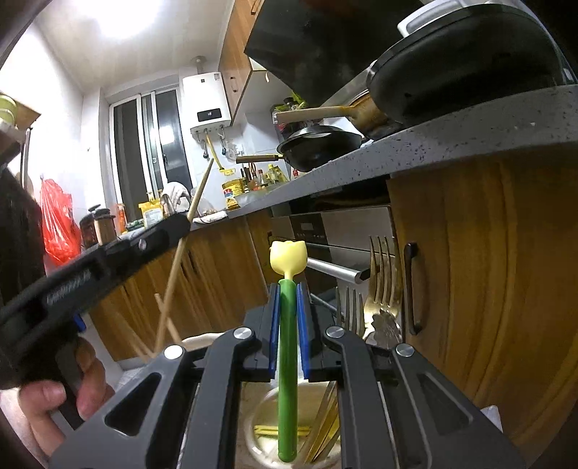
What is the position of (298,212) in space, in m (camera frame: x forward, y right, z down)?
(0.628, 0.034, -0.067)

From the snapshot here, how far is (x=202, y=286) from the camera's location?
1185 mm

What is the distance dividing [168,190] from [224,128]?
720 millimetres

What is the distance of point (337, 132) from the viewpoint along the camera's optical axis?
0.776 meters

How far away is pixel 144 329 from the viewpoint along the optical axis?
1.057 m

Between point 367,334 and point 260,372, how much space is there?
0.264 ft

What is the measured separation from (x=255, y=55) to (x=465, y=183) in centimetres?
125.1

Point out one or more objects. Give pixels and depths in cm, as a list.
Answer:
- green stick (288, 361): 9.7 cm

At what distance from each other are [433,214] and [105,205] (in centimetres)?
195.0

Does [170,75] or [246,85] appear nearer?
[246,85]

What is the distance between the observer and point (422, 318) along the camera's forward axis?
0.274 meters

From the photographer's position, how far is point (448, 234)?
207 mm

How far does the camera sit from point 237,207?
1531 millimetres

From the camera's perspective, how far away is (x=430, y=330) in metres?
0.259

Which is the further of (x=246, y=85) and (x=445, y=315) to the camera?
(x=246, y=85)

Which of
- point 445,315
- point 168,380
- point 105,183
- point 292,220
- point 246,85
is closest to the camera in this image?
point 168,380

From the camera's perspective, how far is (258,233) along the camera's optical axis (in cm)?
121.6

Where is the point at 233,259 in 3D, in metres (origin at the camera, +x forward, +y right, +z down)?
(1.248, -0.303, 0.133)
